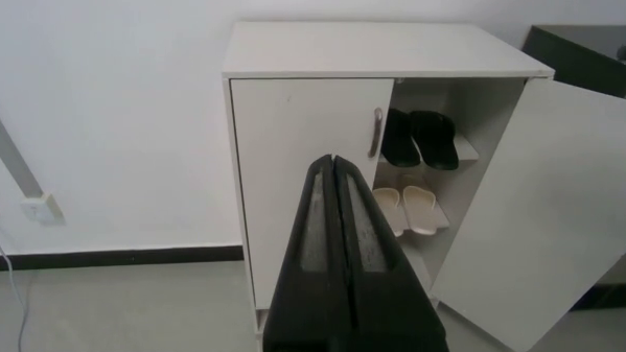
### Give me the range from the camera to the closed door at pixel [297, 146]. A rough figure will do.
0.59 m

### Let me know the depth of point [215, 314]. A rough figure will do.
1.06 m

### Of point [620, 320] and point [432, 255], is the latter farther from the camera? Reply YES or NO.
NO

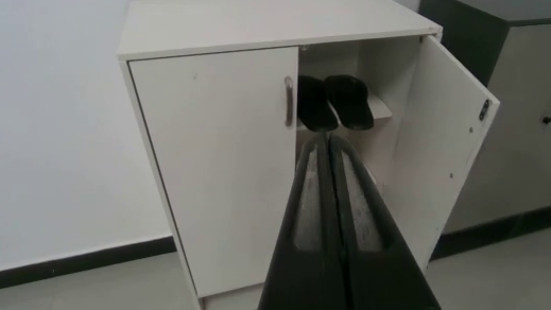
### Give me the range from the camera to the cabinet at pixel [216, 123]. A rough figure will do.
0.59 m

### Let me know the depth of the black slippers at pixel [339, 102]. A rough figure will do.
0.81 m

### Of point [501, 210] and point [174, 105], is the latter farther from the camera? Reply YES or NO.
NO

